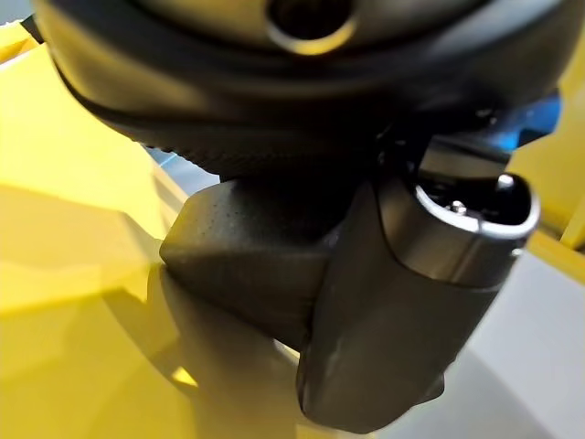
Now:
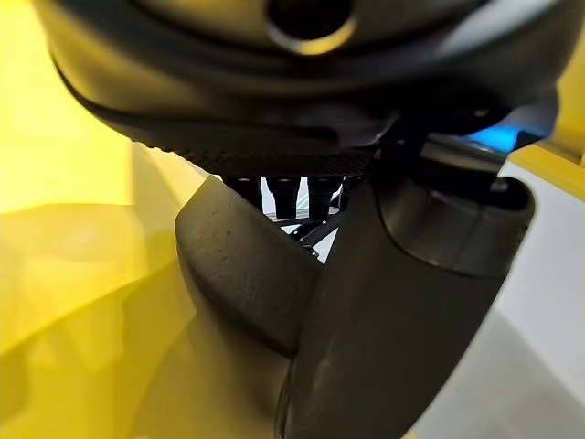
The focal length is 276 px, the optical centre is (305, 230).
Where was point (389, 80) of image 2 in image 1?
on the gripper
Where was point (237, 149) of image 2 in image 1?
on the gripper
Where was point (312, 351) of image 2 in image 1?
on the gripper
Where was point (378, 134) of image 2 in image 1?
on the gripper
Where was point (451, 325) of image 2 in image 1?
on the gripper
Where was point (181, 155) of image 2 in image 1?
on the gripper
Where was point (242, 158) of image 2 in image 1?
on the gripper
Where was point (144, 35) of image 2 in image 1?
on the gripper
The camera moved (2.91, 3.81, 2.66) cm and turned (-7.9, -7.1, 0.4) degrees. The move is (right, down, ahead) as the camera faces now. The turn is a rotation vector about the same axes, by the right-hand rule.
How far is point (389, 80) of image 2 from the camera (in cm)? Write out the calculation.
In image 1: it moves with the camera, so can't triangulate
Estimated depth ≈ 4.5 cm
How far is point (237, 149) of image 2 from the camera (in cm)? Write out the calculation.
In image 1: it moves with the camera, so can't triangulate
Estimated depth ≈ 6.2 cm
